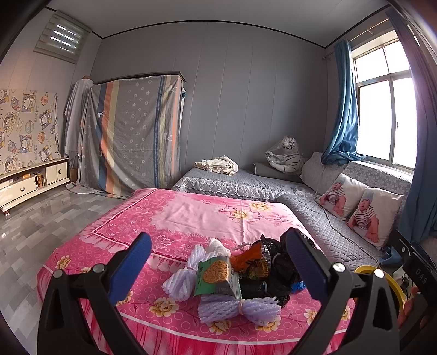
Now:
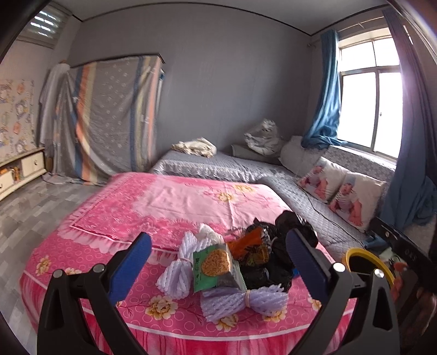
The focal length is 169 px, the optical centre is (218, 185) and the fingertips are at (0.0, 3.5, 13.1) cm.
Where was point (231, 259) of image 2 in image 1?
[230, 270]
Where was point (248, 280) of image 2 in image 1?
[246, 291]
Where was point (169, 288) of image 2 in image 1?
[173, 291]
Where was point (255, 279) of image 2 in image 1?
[253, 291]
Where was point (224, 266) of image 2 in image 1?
[222, 275]
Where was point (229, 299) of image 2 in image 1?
[223, 305]
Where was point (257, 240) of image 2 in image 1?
[257, 254]
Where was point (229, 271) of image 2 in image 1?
[226, 280]
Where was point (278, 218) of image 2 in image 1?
[283, 235]
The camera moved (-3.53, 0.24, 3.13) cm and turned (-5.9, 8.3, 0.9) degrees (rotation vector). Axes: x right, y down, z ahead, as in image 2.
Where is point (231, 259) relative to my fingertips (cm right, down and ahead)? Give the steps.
Same point in image 1: (230, 270)
Lens distortion: small
Corrected for the turn = (230, 270) rotated by (5.9, -8.3, -0.9) degrees = (207, 249)
Parallax in x = 207 - 231 = -24 px
Pixels from centre = 207 - 218 = -11 px
Depth = (focal length * move right - pixels from centre * move ahead) / parallax = (169 * (-3.53) - (-11) * 3.13) / (-24) = (-596.57 - (-34.43)) / (-24) = -562.14 / (-24) = 23.4 cm
Right of the camera ~ 1.9 cm
Down from the camera ~ 11.1 cm
From the fingertips = (right, down, depth) - fingertips = (1.9, 11.1, 23.4) - (0.0, 3.5, 13.1) = (1.9, 7.6, 10.3) cm
Between the fingers? no
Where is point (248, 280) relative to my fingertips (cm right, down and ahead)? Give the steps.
Same point in image 1: (246, 291)
Lens distortion: large, but it has little effect on this depth
Corrected for the turn = (246, 291) rotated by (5.9, -8.3, -0.9) degrees = (222, 267)
Parallax in x = 222 - 248 = -26 px
Pixels from centre = 222 - 218 = 4 px
Depth = (focal length * move right - pixels from centre * move ahead) / parallax = (169 * (-3.53) - 4 * 3.13) / (-26) = (-596.57 - 12.52) / (-26) = -609.09 / (-26) = 23.4 cm
Right of the camera ~ 4.7 cm
Down from the camera ~ 15.1 cm
From the fingertips = (right, down, depth) - fingertips = (4.7, 15.1, 23.4) - (0.0, 3.5, 13.1) = (4.7, 11.6, 10.3) cm
Between the fingers? no
